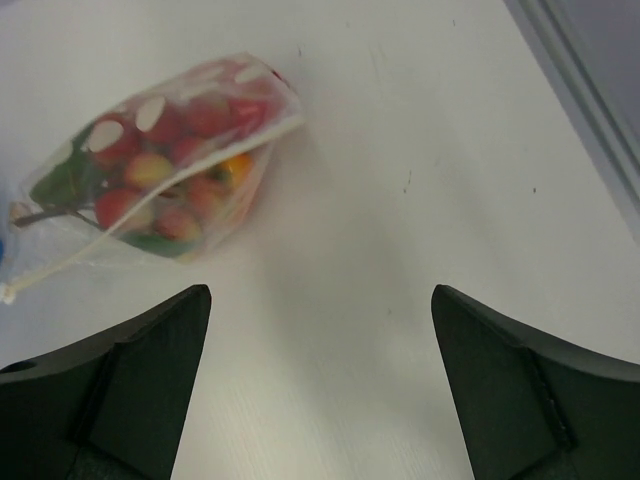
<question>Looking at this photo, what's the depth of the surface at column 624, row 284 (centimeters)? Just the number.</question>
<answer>35.7</answer>
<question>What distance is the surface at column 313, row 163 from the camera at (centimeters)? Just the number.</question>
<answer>40.3</answer>
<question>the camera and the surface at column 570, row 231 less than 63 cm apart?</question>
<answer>yes</answer>
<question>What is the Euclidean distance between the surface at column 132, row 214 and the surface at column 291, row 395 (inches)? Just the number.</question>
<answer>8.7</answer>
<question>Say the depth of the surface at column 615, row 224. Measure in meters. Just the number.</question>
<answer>0.365</answer>
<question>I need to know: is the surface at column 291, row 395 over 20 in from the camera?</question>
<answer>no</answer>
